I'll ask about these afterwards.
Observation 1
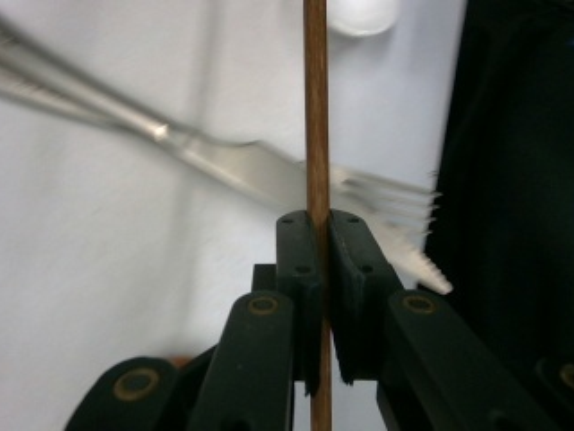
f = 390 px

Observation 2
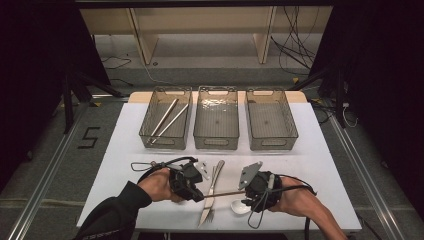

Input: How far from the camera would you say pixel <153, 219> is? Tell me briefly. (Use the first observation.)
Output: Pixel <153, 219> sits about 0.161 metres away.
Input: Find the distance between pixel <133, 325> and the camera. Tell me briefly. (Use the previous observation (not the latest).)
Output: About 0.157 metres from the camera.
